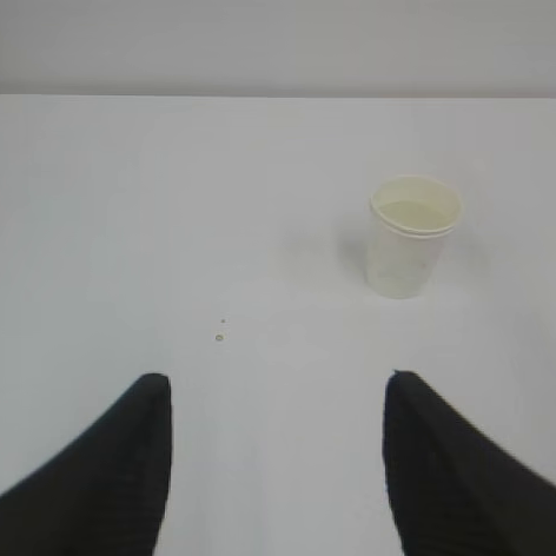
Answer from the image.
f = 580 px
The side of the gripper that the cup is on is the right.
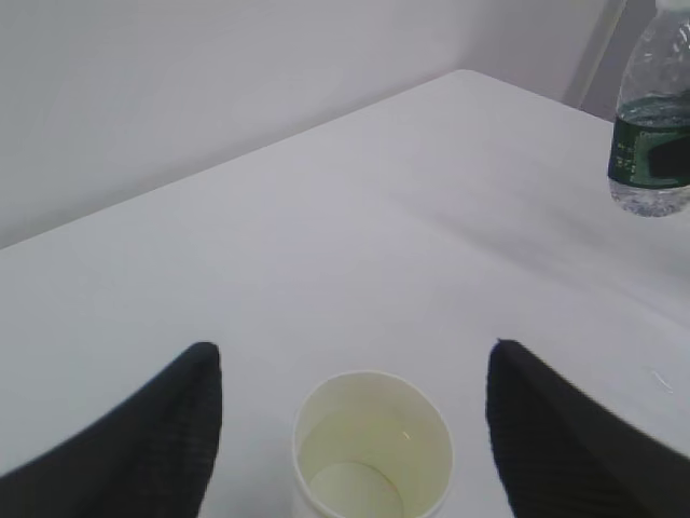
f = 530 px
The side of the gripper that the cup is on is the right.
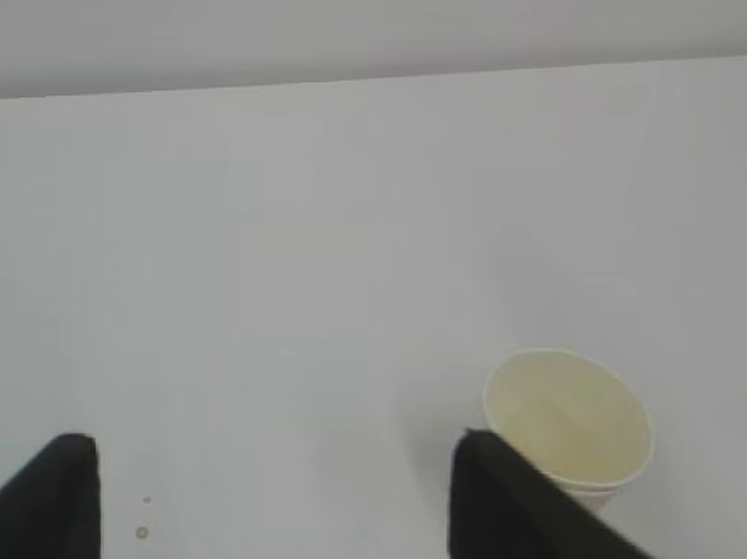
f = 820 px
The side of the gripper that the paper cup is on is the right.
